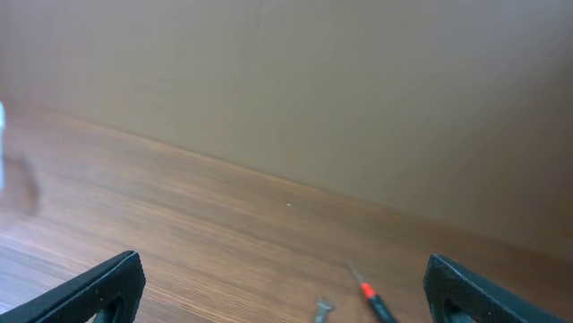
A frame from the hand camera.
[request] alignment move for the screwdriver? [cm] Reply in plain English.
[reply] The gripper is lined up with the screwdriver once it moves 11.4 cm right and 23.2 cm down.
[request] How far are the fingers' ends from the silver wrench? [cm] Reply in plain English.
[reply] Distance from the claw tips to the silver wrench is estimated at 29.4 cm.
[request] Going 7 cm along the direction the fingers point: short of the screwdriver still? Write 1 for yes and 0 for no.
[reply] 1
